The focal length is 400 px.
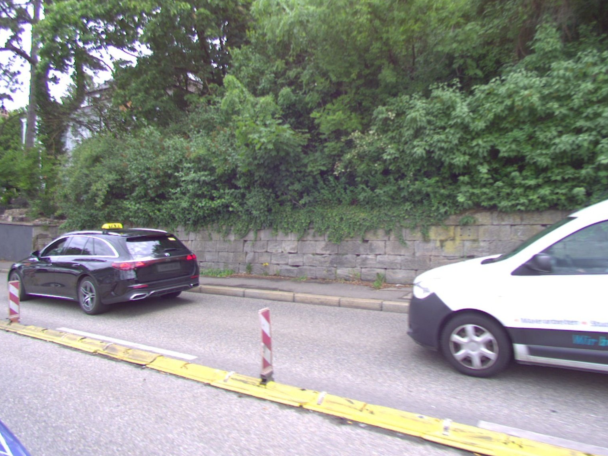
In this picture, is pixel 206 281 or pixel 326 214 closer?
pixel 206 281

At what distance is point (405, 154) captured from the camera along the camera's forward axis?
804 cm

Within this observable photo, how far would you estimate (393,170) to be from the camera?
8.73 metres

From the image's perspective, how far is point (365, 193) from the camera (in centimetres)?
866

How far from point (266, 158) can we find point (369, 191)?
2.47 meters

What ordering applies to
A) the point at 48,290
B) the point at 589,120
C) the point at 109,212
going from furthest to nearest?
the point at 109,212
the point at 48,290
the point at 589,120

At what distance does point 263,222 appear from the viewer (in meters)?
10.1

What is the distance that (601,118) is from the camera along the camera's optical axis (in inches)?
245

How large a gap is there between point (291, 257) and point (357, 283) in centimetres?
195

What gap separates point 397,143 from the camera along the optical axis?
26.5 ft

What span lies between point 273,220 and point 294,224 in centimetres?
62

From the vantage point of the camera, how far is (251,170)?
1017 cm

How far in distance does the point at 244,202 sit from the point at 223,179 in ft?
3.26

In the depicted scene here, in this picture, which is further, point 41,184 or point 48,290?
point 41,184

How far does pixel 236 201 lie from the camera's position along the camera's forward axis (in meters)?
10.6

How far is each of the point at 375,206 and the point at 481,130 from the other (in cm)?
254

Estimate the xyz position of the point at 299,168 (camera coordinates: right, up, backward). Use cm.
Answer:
(-10, 136, -937)

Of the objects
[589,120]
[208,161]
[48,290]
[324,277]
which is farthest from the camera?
[208,161]

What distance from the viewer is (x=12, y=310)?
772cm

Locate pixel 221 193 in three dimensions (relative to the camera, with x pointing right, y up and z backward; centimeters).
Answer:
(-225, 91, -1085)

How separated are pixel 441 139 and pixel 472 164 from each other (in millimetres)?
805

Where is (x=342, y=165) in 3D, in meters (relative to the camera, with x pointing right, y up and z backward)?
(0.85, 1.35, -8.83)

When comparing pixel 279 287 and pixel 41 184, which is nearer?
pixel 279 287
